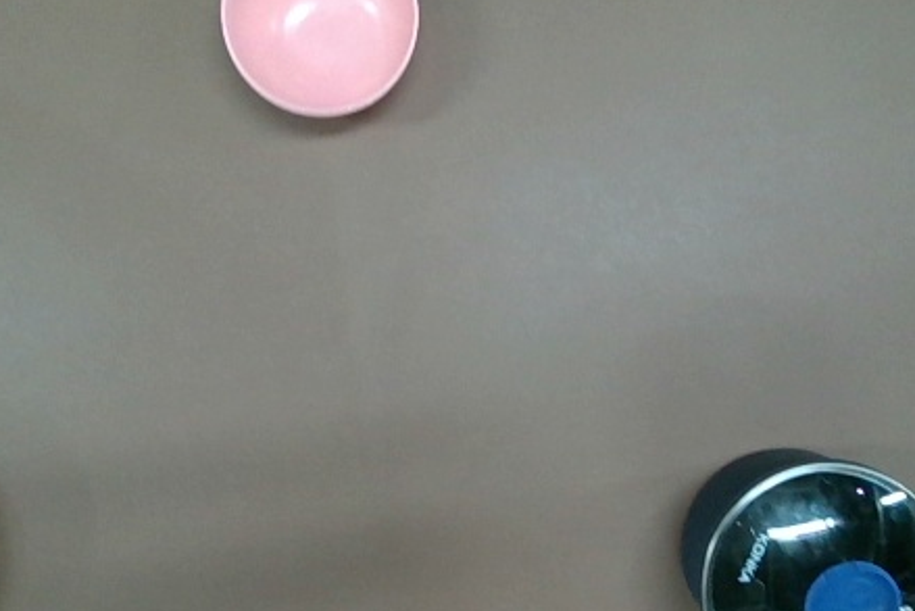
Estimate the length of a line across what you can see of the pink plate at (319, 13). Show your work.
Real size ≈ 13.9 cm
Opposite edges: (221, 13), (417, 13)
Size in pixels = 417 − 221 = 196 px
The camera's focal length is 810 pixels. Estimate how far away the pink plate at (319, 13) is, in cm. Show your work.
Depth = focal length × real size / size in pixels = 810 × 13.9 / 196 = 57.4 cm
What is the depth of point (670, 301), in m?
0.621
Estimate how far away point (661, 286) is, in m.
0.621
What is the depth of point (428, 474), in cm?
63.1
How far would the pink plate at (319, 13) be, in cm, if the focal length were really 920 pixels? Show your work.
Depth = focal length × real size / size in pixels = 920 × 13.9 / 196 = 65.2 cm
